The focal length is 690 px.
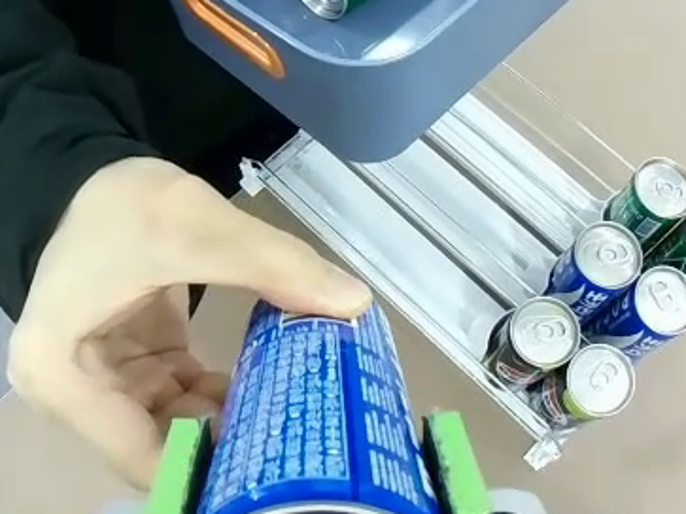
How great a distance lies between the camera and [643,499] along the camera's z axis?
1.776ft

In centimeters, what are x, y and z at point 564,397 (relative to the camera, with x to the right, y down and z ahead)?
(16.0, 10.2, 46.8)

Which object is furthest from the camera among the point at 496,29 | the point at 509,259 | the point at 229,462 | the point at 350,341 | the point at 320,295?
the point at 509,259

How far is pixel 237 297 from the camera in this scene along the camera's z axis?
612mm

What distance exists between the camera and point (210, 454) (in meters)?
0.136

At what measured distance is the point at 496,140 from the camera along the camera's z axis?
653 millimetres

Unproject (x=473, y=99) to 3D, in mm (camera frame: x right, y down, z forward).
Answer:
(133, -160, 671)

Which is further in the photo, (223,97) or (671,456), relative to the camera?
(223,97)

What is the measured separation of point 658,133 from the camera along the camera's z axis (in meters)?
0.659

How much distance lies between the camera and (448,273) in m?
0.611

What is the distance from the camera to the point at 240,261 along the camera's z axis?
19.9cm

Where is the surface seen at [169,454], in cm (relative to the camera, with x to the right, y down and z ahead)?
(-3.4, 3.9, 12.7)

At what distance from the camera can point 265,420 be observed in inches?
4.98

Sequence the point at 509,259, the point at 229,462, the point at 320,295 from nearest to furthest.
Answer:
the point at 229,462 < the point at 320,295 < the point at 509,259

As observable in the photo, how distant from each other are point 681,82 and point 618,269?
1.133ft

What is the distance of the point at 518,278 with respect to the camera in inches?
23.86

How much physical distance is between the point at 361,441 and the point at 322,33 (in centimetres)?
31.4

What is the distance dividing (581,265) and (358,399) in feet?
1.236

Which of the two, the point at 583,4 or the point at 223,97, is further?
the point at 583,4

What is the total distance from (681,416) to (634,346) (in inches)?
5.57

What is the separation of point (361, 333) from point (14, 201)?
0.167 m

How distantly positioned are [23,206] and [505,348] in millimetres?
353

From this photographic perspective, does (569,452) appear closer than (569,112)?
Yes
